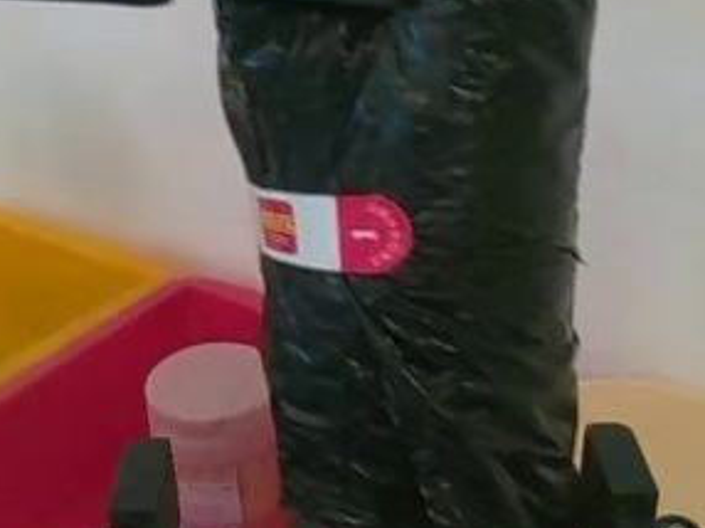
The estimated depth of the bag near (410, 149) from the camera is 0.116 metres.
From the lens, pixel (469, 233) is about 0.121 metres away.
Checking pixel (454, 445) against pixel (97, 262), the one with less depth is pixel (454, 445).
The distance from pixel (511, 405) to the bag near (410, 149) is 0.038 metres.
From the lens, pixel (114, 40) is about 0.457 metres away.
The estimated depth of pixel (511, 405) from the camera is 0.131 metres.
The estimated depth of pixel (518, 255) from the camera is 0.124 metres.
